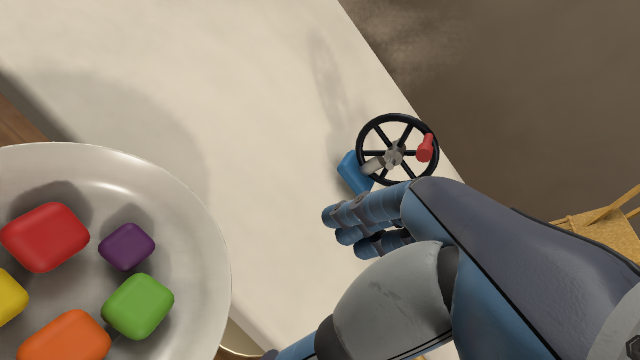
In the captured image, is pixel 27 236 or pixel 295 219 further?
pixel 295 219

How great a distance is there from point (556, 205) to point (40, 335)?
2699 mm

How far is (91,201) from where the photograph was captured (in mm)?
317

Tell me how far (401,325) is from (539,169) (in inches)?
98.37

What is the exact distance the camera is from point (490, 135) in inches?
82.68

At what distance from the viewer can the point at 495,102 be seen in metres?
1.984

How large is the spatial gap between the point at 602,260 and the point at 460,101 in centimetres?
225.7

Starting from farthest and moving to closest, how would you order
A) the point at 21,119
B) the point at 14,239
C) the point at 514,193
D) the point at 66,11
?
the point at 514,193, the point at 21,119, the point at 66,11, the point at 14,239

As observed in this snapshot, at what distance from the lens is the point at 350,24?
1.113 m

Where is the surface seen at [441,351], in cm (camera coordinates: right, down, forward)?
(26.7, 37.7, 67.9)

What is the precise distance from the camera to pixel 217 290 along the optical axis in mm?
336

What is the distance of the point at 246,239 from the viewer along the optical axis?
0.449m

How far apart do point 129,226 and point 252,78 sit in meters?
0.386

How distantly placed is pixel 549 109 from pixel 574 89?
154 millimetres

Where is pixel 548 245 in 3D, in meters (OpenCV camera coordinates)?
(0.045, 0.013, 0.061)

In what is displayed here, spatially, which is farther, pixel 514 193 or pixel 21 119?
pixel 514 193

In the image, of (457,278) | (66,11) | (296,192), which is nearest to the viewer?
(457,278)

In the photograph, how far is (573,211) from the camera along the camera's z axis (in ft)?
7.059

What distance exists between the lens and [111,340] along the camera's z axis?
293 millimetres

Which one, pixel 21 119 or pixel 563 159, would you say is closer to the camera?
pixel 21 119

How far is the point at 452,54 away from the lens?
1.936 metres

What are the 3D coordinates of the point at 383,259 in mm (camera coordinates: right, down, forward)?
(17, 22, 84)

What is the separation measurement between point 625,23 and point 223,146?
2.152 meters
